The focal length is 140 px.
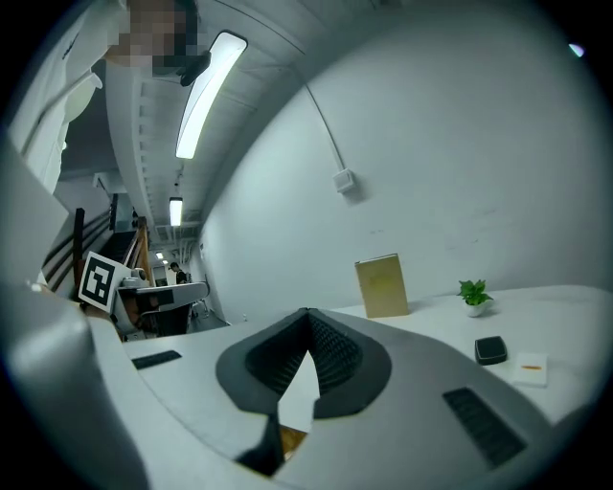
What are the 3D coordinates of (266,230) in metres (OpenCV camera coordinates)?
(-0.351, -0.084, 1.153)

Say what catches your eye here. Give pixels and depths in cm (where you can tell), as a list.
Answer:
- small black case (488,351)
- tan book (382,286): 47.9 cm

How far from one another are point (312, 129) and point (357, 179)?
18.05 inches

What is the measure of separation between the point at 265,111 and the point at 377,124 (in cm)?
112.0

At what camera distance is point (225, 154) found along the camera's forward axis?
5.552ft

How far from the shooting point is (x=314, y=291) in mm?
877

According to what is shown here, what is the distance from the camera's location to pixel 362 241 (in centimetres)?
65.2

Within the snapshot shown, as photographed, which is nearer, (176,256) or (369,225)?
(369,225)

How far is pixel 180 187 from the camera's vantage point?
6.392 ft

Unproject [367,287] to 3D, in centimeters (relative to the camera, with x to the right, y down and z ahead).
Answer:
(21.7, 17.8, 51.1)

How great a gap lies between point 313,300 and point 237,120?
1.94 meters

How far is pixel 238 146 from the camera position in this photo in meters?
1.43

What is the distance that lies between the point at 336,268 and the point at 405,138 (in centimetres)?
69.6

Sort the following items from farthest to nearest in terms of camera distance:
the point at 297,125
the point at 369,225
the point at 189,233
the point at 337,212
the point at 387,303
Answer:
the point at 189,233
the point at 297,125
the point at 337,212
the point at 369,225
the point at 387,303

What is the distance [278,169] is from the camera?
3.253 ft

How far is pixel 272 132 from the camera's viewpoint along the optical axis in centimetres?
100.8

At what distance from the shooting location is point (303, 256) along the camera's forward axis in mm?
911

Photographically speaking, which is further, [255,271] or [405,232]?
[255,271]
